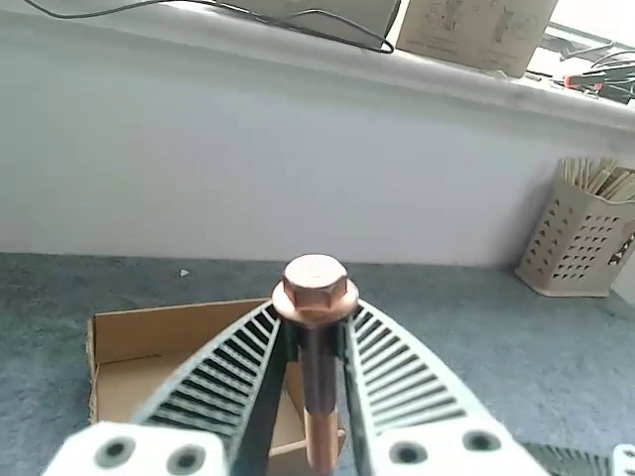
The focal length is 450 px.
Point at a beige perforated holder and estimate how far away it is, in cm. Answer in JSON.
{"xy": [580, 245], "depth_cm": 61.4}
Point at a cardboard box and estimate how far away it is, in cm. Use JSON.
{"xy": [477, 34], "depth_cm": 49.1}
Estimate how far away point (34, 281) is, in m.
0.44
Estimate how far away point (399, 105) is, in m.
0.52
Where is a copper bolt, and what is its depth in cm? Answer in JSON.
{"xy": [316, 295], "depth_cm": 11.6}
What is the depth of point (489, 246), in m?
0.67
